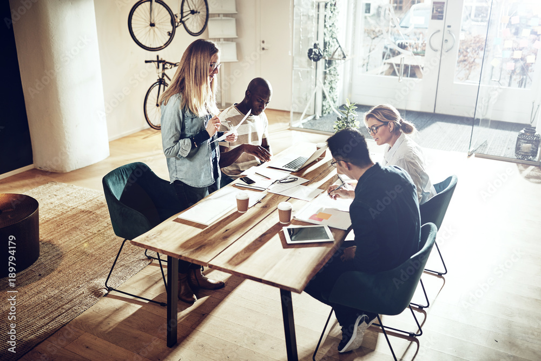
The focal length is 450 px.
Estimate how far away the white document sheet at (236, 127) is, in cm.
292.1
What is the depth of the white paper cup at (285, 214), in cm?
233.2
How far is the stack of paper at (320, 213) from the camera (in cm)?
245.7
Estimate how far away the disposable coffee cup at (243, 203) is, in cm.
245.3
